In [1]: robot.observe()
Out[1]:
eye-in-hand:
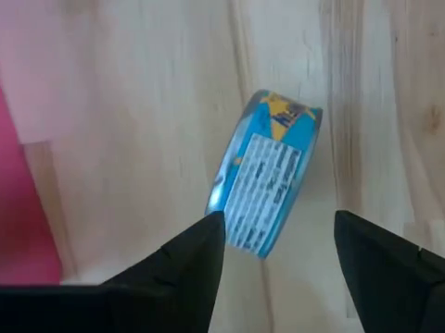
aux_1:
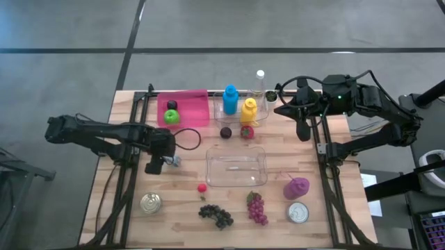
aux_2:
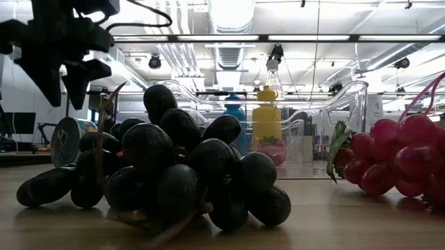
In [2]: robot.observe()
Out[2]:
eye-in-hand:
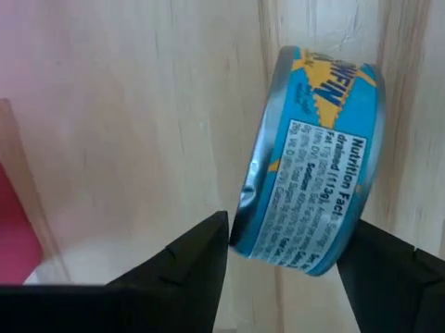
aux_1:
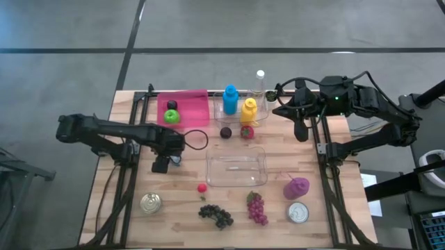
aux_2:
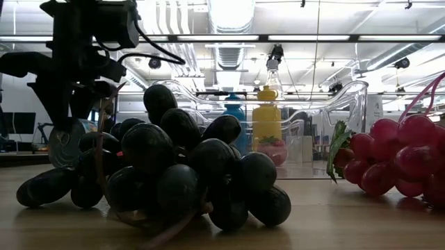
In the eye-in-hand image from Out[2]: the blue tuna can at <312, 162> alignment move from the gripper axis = Right 0.5 cm and up 3.0 cm
